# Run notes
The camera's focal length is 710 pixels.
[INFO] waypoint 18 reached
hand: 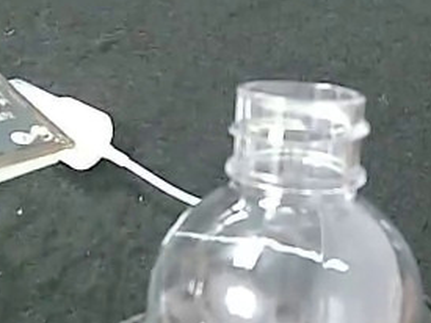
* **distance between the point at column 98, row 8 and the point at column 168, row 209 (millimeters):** 97
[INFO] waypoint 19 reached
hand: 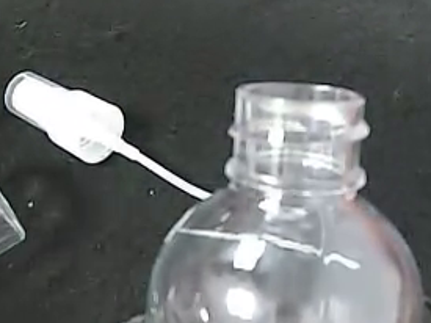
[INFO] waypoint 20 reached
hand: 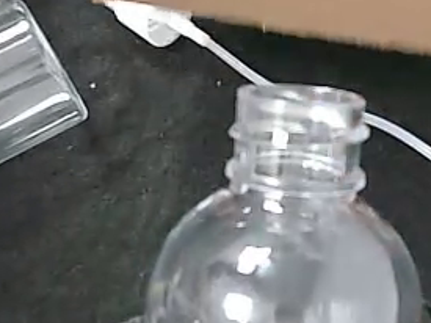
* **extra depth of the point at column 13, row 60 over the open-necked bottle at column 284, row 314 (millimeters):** 111
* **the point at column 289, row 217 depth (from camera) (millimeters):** 127
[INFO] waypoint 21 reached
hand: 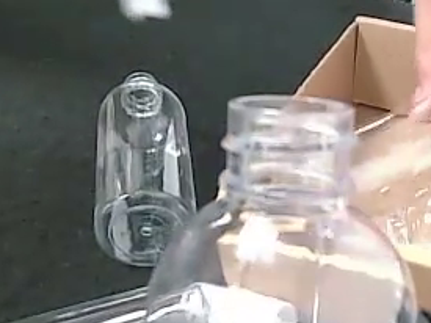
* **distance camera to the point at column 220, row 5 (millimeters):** 471
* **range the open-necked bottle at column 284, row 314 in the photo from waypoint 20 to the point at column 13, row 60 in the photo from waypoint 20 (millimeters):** 144
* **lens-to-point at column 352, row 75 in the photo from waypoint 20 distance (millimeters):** 239
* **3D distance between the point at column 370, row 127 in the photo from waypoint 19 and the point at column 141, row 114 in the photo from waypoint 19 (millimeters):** 87
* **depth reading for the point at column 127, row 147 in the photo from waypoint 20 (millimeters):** 238
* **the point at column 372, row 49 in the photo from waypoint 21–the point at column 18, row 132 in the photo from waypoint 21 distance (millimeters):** 193
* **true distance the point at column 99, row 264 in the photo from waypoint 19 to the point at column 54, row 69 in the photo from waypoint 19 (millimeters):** 86
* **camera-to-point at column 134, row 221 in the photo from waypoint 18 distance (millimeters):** 251
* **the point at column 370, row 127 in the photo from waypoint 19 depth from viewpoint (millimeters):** 264
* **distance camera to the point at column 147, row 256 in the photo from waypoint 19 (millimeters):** 247
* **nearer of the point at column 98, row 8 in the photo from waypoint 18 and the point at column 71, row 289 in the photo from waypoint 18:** point at column 71, row 289 in the photo from waypoint 18
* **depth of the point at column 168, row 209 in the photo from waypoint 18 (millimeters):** 252
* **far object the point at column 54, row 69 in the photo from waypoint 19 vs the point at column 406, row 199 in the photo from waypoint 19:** point at column 54, row 69 in the photo from waypoint 19
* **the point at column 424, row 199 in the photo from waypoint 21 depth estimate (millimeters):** 314
